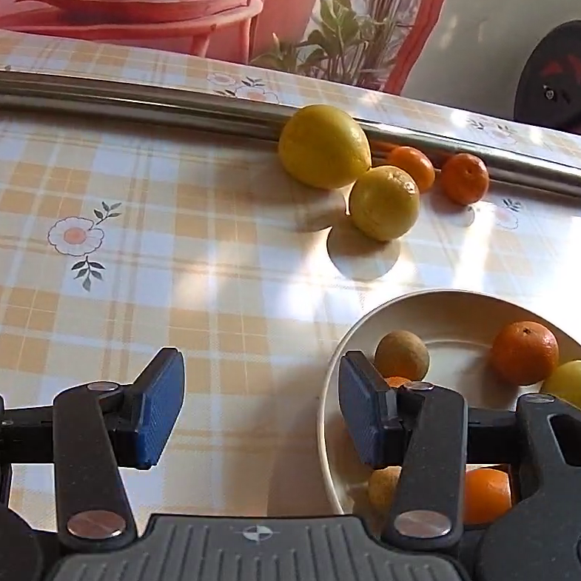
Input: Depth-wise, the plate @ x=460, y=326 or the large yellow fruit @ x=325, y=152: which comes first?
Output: The plate, by the look of it.
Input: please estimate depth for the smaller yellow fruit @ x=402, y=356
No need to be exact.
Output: I'd say 25 cm.
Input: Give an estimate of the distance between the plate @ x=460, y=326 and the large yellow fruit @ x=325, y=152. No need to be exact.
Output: roughly 14 cm
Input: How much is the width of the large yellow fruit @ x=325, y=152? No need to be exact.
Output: I'd estimate 6 cm.
